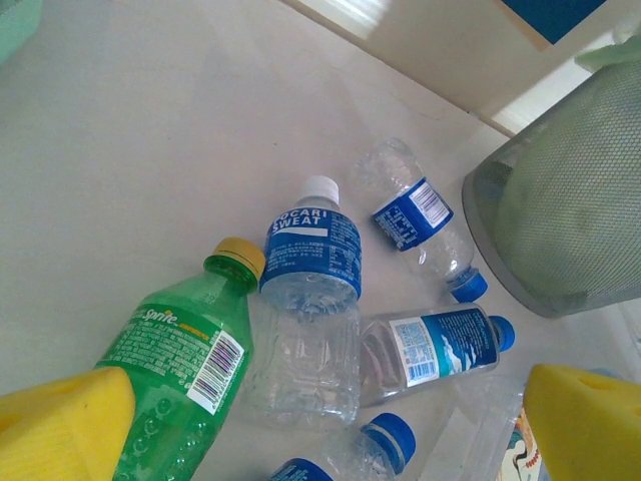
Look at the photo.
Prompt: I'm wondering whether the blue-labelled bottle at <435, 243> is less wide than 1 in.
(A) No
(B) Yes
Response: (A)

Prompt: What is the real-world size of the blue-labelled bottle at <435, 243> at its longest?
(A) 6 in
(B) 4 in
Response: (A)

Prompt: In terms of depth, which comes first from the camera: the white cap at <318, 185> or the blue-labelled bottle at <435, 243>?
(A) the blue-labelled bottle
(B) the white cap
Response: (B)

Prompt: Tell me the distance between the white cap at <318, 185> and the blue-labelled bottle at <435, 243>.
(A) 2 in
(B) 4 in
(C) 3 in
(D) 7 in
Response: (B)

